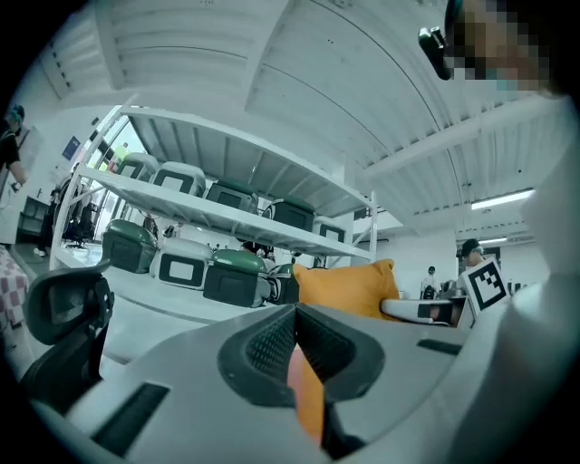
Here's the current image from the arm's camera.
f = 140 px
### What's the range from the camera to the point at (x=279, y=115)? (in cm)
Close to 130.5 centimetres.

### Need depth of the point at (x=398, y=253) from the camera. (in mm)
Its depth is about 3425 millimetres.

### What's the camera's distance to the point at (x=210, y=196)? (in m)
It's roughly 0.660 metres from the lens.

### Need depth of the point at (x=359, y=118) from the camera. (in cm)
The depth is 114.6 centimetres.

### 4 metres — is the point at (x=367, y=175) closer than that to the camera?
Yes.

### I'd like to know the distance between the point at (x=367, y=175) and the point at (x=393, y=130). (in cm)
Estimated: 72.4 centimetres.

